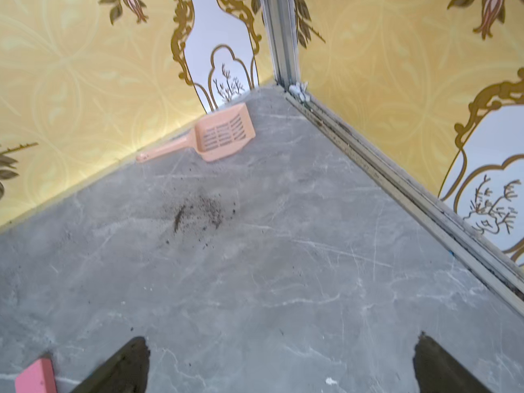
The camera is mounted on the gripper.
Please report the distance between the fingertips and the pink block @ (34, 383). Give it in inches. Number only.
13.9
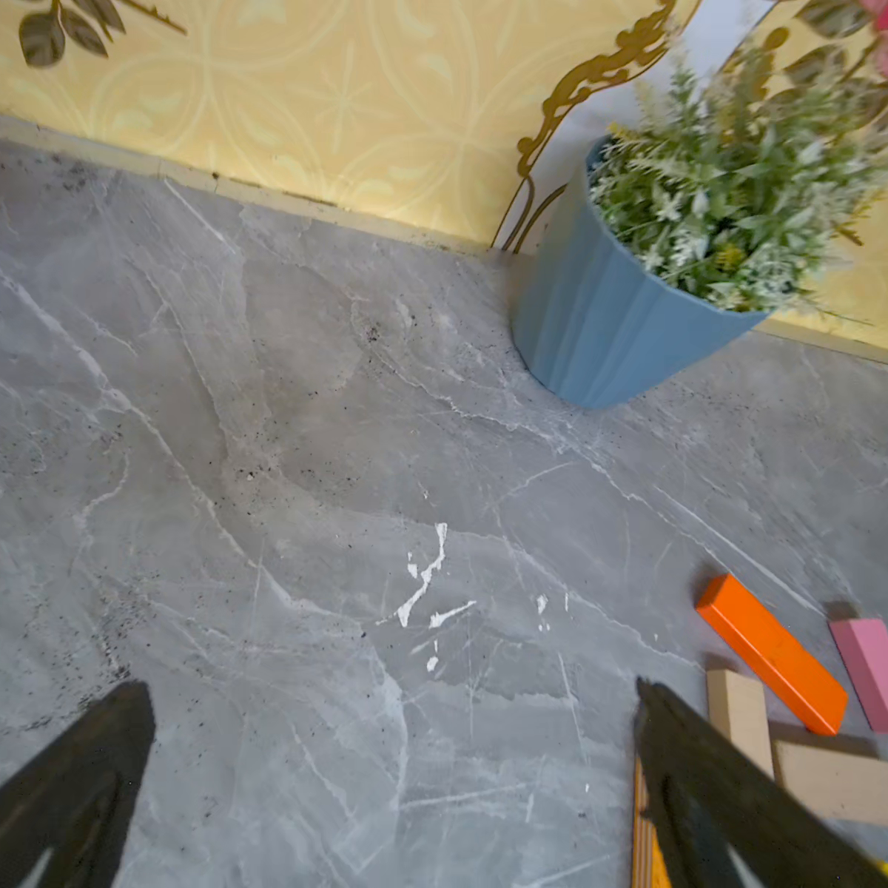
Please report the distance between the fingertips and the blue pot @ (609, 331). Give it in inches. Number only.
9.8
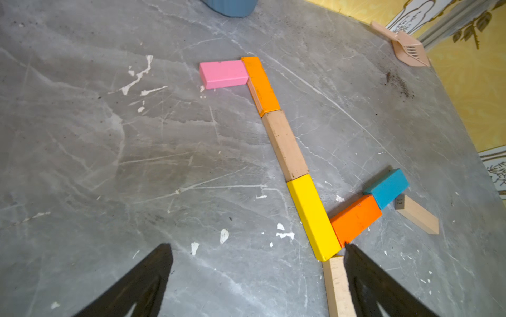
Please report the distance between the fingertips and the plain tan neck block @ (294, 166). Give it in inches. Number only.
5.5
